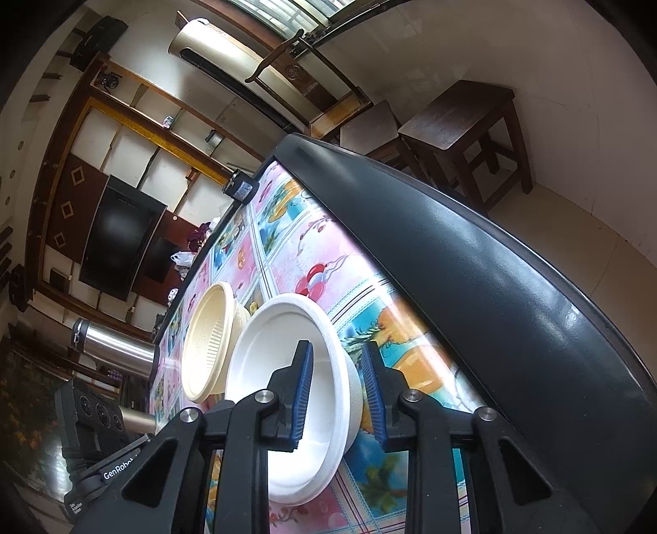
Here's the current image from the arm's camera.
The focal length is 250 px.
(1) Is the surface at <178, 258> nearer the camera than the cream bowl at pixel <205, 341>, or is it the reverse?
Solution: the cream bowl at pixel <205, 341>
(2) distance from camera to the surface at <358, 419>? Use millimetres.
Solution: roughly 120 mm
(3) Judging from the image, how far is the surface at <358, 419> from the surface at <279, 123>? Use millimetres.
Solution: roughly 2005 mm
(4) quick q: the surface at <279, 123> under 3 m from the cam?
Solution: yes
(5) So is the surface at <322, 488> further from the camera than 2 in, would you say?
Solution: yes
